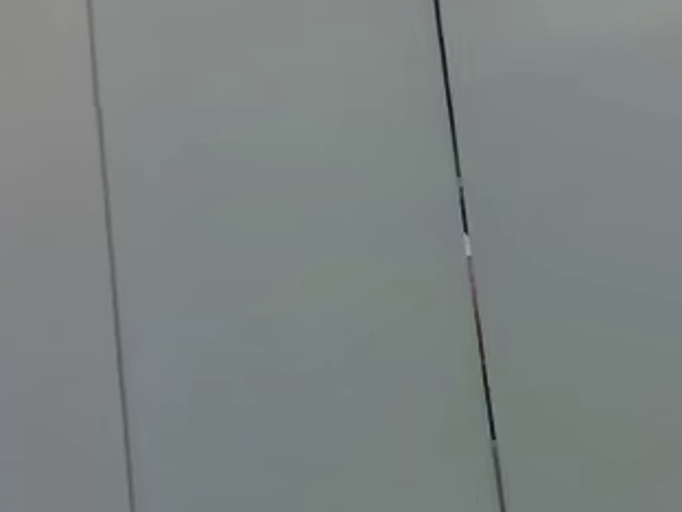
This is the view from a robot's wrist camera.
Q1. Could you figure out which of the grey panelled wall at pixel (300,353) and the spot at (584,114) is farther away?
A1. the spot at (584,114)

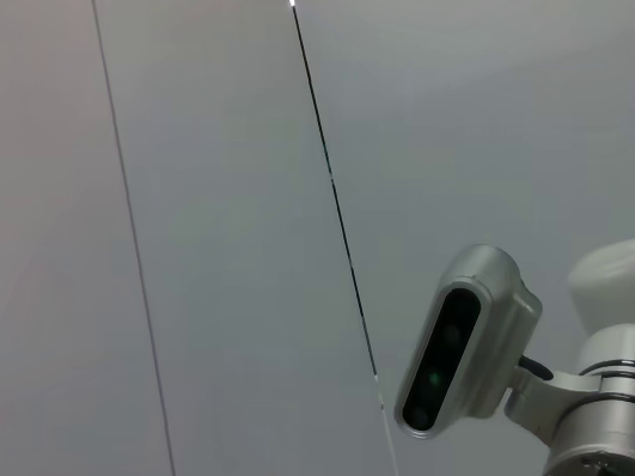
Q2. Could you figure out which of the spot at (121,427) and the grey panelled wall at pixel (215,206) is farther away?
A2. the grey panelled wall at pixel (215,206)

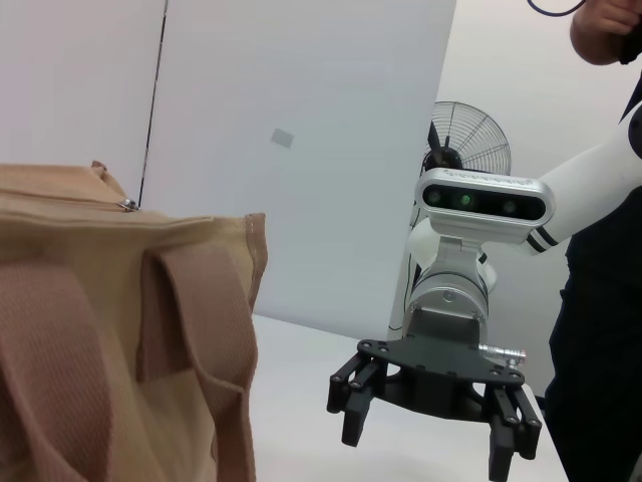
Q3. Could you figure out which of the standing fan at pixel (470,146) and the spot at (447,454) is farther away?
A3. the standing fan at pixel (470,146)

